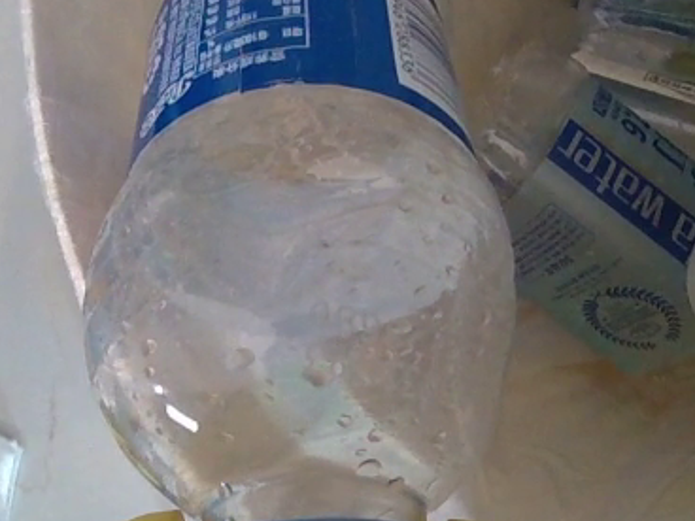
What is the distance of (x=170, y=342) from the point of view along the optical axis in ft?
0.26

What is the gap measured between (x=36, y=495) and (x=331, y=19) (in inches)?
22.36

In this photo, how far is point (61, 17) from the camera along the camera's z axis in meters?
0.16

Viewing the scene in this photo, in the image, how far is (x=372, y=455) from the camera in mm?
76

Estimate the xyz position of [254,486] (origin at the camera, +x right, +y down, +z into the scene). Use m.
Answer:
(-0.010, 0.023, 0.074)

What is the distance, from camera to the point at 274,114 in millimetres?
93

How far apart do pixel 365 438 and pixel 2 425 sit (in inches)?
23.77

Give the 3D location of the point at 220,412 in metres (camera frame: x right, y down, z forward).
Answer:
(-0.013, 0.016, 0.076)

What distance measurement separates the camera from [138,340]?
3.19 inches

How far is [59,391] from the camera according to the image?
1.843ft

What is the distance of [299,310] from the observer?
77 mm

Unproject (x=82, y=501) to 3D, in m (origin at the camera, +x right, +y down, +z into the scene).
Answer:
(-0.201, 0.182, 0.541)

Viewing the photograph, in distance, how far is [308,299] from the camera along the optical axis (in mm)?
78

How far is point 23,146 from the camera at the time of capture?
23.81 inches
